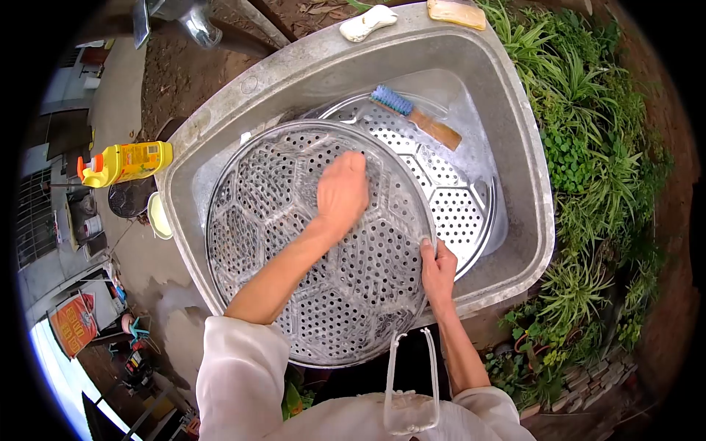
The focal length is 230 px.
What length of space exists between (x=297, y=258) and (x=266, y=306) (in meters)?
0.080

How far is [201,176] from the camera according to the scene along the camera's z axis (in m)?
0.454

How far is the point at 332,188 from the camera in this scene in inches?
13.48

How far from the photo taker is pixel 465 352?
313 mm

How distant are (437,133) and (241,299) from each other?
453 millimetres

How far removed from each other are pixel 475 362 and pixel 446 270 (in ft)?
0.559

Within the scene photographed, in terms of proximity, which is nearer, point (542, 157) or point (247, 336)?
point (247, 336)

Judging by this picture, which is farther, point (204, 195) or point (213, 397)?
point (204, 195)

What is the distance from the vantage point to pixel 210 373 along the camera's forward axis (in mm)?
169

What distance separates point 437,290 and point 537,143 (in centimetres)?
30.4

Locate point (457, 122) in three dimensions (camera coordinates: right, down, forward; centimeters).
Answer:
(20.0, -23.7, 40.7)

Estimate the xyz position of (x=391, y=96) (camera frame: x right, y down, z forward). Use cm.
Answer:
(5.9, -28.4, 40.3)

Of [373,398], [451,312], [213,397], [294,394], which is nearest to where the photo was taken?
[213,397]

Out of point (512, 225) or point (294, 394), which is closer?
point (512, 225)

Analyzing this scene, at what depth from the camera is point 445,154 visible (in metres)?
0.431

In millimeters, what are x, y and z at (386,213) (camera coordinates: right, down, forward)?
(42, -36, 387)

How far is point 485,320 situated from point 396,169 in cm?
128.3

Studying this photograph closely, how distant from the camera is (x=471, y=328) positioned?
4.100 ft

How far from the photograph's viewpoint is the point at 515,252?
401 mm

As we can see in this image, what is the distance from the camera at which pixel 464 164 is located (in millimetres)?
428

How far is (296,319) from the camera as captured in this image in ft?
1.446

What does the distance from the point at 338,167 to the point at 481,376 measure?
419 millimetres

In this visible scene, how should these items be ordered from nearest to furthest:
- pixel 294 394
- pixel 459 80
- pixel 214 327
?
pixel 214 327 < pixel 459 80 < pixel 294 394
